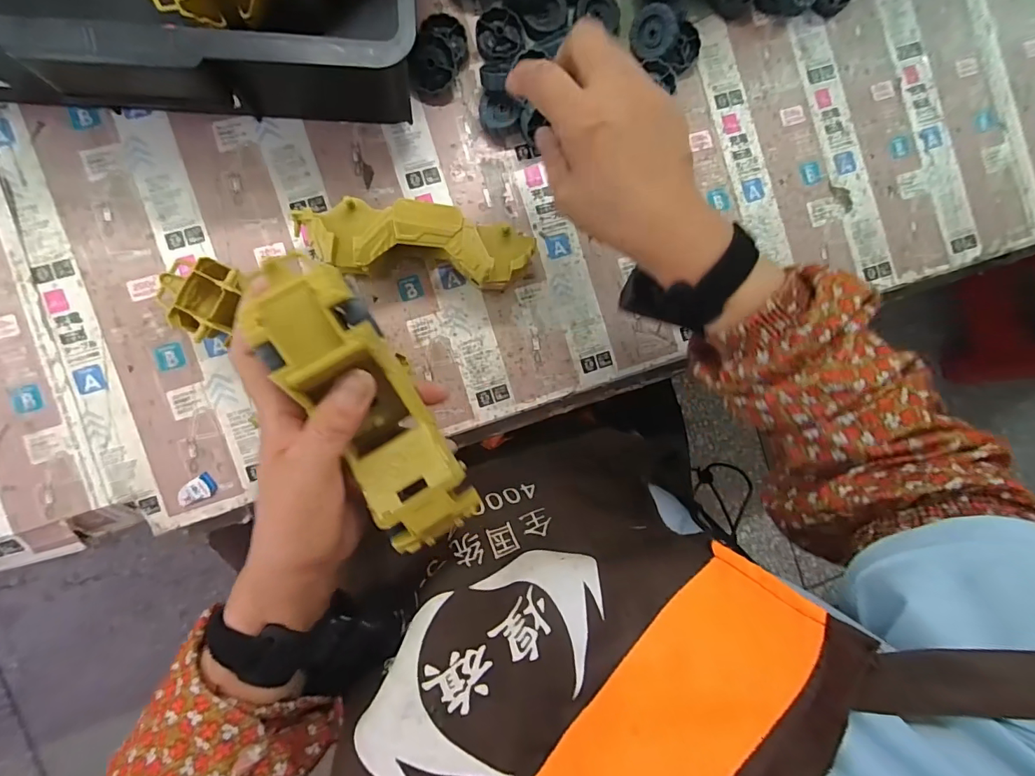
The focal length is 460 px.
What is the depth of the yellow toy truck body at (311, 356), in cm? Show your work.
Opposite edges: (264, 262), (456, 527)
Physical span ≈ 17.9 cm
Span in the image = sqrt((456 - 264)^2 + (527 - 262)^2) = 327 px
Distance = focal length * physical span / span in the image = 460 * 17.9 / 327 = 25.2 cm
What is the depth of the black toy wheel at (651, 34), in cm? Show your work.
Opposite edges: (654, 2), (654, 60)
Physical span ≈ 4.8 cm
Span in the image = 60 - 2 = 58 px
Distance = focal length * physical span / span in the image = 460 * 4.8 / 58 = 38.1 cm
